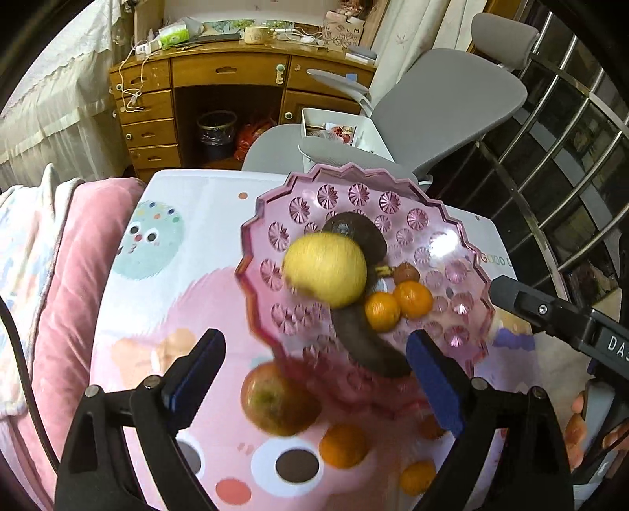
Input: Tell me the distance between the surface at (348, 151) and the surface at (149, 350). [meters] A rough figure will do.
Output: They're about 0.40 m apart.
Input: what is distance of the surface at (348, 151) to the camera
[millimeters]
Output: The surface at (348, 151) sits about 374 mm away.
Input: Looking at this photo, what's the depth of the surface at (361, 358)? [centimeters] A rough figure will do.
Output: Depth: 20 cm.
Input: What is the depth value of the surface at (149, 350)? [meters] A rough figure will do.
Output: The depth is 0.19 m.
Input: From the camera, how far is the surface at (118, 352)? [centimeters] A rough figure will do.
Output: The camera is 18 cm from the surface at (118, 352).
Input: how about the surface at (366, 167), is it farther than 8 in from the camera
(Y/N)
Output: Y.
